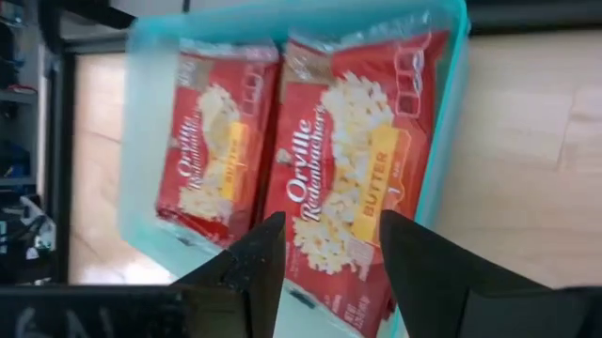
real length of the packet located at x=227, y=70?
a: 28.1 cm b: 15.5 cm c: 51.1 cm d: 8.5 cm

b: 15.5 cm

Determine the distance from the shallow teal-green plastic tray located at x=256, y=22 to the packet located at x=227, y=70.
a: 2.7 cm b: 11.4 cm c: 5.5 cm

c: 5.5 cm

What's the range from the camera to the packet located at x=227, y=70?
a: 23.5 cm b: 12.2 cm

a: 23.5 cm

